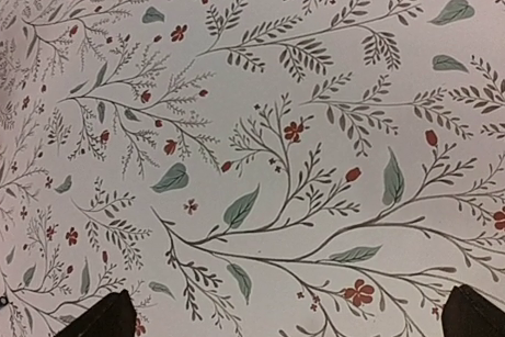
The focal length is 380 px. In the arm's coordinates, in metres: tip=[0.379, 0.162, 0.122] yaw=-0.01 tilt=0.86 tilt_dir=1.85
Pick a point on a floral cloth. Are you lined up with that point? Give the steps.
Floral cloth: pixel (305, 98)
Spot straight below the gripper: (352, 289)
Gap right in the image ≈ -0.023 m
Gap up in the image ≈ 0.119 m
Image right, in the arm's axes = (cos(yaw), sin(yaw)) = (cos(-0.01), sin(-0.01)) = (1.000, -0.010)
Image up, in the arm's axes = (-sin(yaw), cos(yaw)) = (0.010, 1.000)
Move = gap right * image right + gap up * image up = -0.023 * (1.000, -0.010) + 0.119 * (0.010, 1.000) = (-0.022, 0.119) m
New position = tip + move = (0.379, 0.162) + (-0.022, 0.119) = (0.357, 0.281) m
Length of the move = sqrt((-0.022)^2 + 0.119^2) = 0.121 m
Lined up (within 0.02 m)? 0.121 >= 0.02, so no
